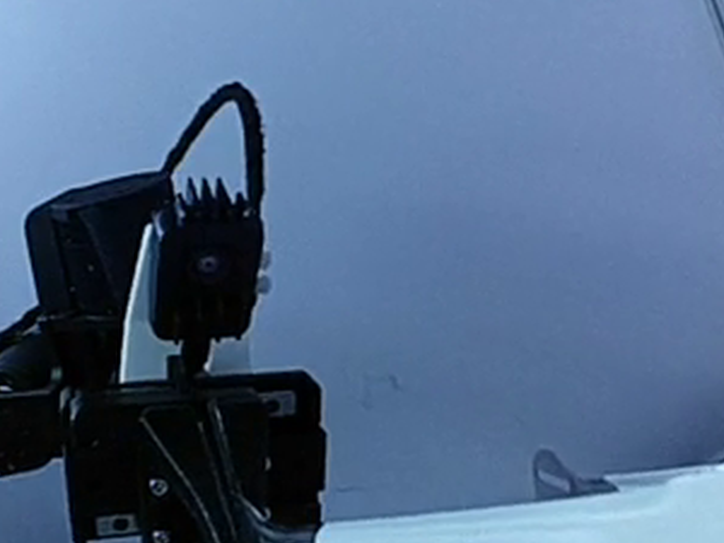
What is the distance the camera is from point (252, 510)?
24.6 cm

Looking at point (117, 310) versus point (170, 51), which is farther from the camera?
point (170, 51)

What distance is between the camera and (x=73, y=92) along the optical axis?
2.110ft

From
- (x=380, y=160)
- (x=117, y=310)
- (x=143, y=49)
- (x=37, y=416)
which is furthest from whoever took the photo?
(x=380, y=160)

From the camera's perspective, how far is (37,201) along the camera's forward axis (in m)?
0.654

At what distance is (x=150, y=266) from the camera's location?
267 millimetres

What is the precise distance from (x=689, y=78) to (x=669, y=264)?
0.592 ft

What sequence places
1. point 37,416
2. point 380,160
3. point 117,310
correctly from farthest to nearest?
point 380,160 > point 37,416 > point 117,310

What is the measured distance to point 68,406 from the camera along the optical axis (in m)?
0.280

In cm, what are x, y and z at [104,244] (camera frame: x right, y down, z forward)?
(-10.9, -1.2, 33.7)

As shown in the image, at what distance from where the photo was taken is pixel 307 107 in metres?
0.677

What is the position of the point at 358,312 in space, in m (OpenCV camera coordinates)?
(-0.003, 0.036, 0.716)

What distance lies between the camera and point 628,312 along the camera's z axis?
75.7cm

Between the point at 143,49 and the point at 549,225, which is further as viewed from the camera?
the point at 549,225

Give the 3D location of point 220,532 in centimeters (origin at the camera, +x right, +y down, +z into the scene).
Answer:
(-4.4, 7.9, 24.1)

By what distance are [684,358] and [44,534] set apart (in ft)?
2.112

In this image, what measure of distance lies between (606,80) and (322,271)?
0.309 metres

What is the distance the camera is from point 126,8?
63.8cm

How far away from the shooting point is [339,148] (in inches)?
27.03

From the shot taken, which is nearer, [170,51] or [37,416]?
[37,416]

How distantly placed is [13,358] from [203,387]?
13.7cm

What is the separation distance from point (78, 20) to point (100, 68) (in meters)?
0.045

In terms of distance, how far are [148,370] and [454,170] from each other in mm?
448
